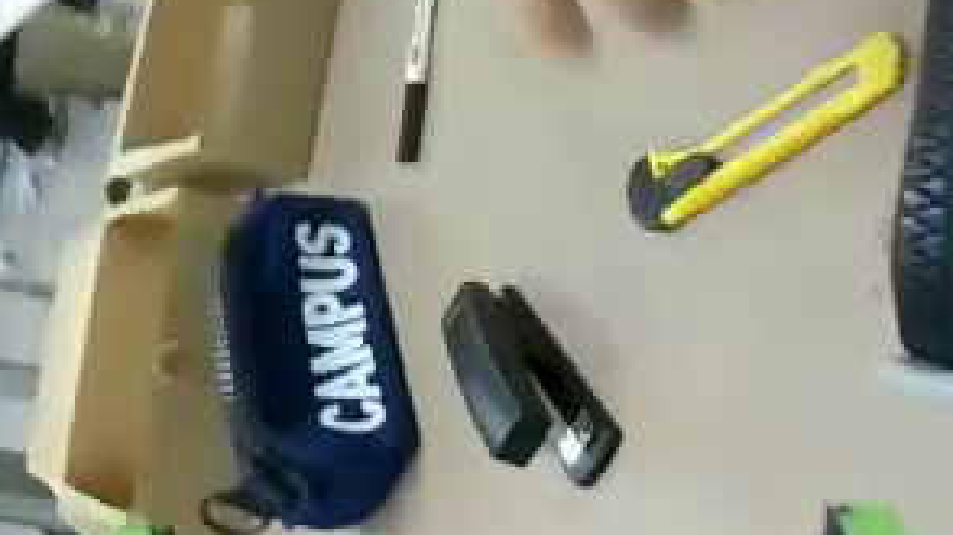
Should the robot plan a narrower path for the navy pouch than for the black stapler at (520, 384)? no
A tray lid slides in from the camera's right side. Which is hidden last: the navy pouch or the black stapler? the navy pouch
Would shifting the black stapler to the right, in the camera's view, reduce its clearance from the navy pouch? no
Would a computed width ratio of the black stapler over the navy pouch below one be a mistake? no
